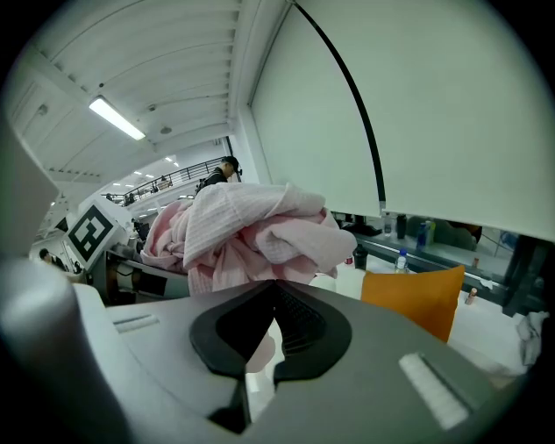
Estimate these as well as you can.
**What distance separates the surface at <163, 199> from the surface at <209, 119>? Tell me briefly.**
About 704.4cm.

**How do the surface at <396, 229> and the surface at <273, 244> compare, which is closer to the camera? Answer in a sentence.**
It looks like the surface at <273, 244> is nearer.

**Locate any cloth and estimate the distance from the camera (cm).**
<252, 231>, 11.1cm

